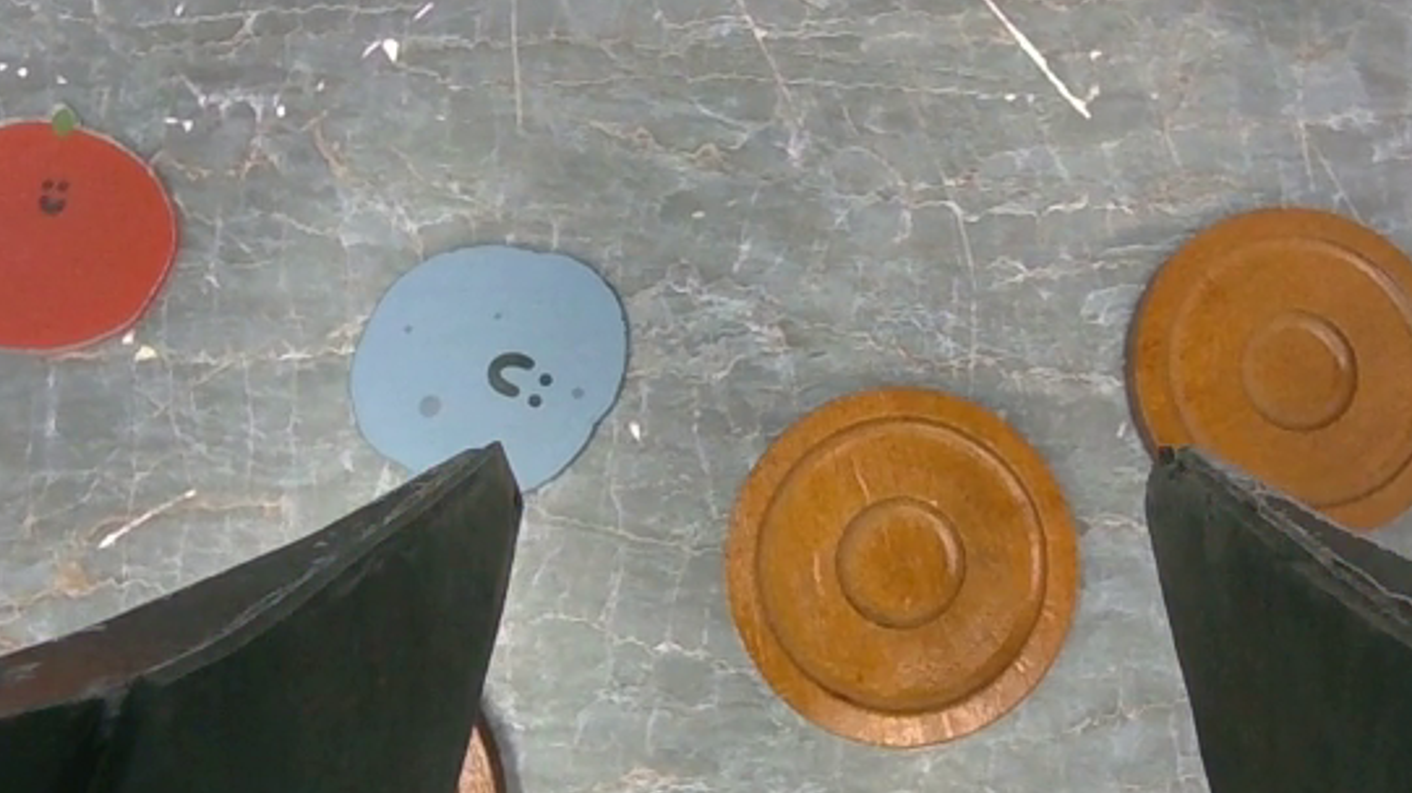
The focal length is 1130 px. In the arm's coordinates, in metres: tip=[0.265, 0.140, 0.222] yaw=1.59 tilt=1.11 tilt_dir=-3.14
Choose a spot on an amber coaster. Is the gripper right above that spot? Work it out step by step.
Amber coaster: at (904, 533)
Going straight down, the gripper lands at: (818, 540)
Error right in the picture ≈ 0.027 m
Error up in the picture ≈ 0.002 m
Picture right, in the arm's axes = (cos(yaw), sin(yaw)) = (cos(1.59), sin(1.59)) = (-0.019, 1.000)
Picture up, in the arm's axes = (-sin(yaw), cos(yaw)) = (-1.000, -0.019)
Move = error right · picture right + error up · picture up = 0.027 · (-0.019, 1.000) + 0.002 · (-1.000, -0.019) = (-0.003, 0.027) m
Target = tip + move = (0.265, 0.140) + (-0.003, 0.027) = (0.262, 0.167) m
Length of the move = √((-0.003)² + 0.027²) = 0.027 m
Lined up (within 0.02 m)? 0.027 ≥ 0.02, so no
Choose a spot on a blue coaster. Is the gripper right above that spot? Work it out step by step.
Blue coaster: at (497, 340)
Going straight down, the gripper lands at: (818, 540)
Error right in the picture ≈ -0.105 m
Error up in the picture ≈ 0.064 m
Picture right, in the arm's axes = (cos(yaw), sin(yaw)) = (cos(1.59), sin(1.59)) = (-0.019, 1.000)
Picture up, in the arm's axes = (-sin(yaw), cos(yaw)) = (-1.000, -0.019)
Move = error right · picture right + error up · picture up = -0.105 · (-0.019, 1.000) + 0.064 · (-1.000, -0.019) = (-0.062, -0.106) m
Target = tip + move = (0.265, 0.140) + (-0.062, -0.106) = (0.203, 0.034) m
Length of the move = √((-0.062)² + (-0.106)²) = 0.123 m
Lined up (within 0.02 m)? 0.123 ≥ 0.02, so no
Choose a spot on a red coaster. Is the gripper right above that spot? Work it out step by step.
Red coaster: at (43, 223)
Going straight down, the gripper lands at: (818, 540)
Error right in the picture ≈ -0.258 m
Error up in the picture ≈ 0.104 m
Picture right, in the arm's axes = (cos(yaw), sin(yaw)) = (cos(1.59), sin(1.59)) = (-0.019, 1.000)
Picture up, in the arm's axes = (-sin(yaw), cos(yaw)) = (-1.000, -0.019)
Move = error right · picture right + error up · picture up = -0.258 · (-0.019, 1.000) + 0.104 · (-1.000, -0.019) = (-0.099, -0.260) m
Target = tip + move = (0.265, 0.140) + (-0.099, -0.260) = (0.166, -0.120) m
Length of the move = √((-0.099)² + (-0.260)²) = 0.278 m
Lined up (within 0.02 m)? 0.278 ≥ 0.02, so no
